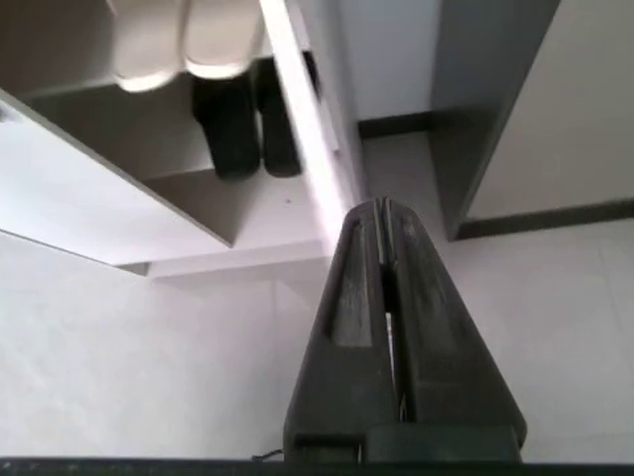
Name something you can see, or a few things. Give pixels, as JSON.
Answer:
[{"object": "dark cabinet", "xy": [485, 107]}, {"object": "black slippers", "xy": [247, 126]}, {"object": "beige slippers", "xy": [181, 39]}]

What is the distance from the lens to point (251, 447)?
96.9cm

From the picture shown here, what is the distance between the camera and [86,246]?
0.869m

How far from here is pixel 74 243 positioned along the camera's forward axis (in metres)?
0.845

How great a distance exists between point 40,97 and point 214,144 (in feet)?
0.737

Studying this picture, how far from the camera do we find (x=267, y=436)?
0.966m

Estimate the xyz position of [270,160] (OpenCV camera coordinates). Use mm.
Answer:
(-70, -117, 662)

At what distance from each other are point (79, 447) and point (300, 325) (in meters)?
0.584

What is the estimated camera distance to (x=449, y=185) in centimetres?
84.0

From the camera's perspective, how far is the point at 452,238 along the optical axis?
940 millimetres

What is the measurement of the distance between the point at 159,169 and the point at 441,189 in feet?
1.915

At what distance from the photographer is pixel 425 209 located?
1.006m

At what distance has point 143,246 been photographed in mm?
881

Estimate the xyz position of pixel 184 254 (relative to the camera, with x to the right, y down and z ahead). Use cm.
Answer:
(-27.9, 3.4, 94.2)
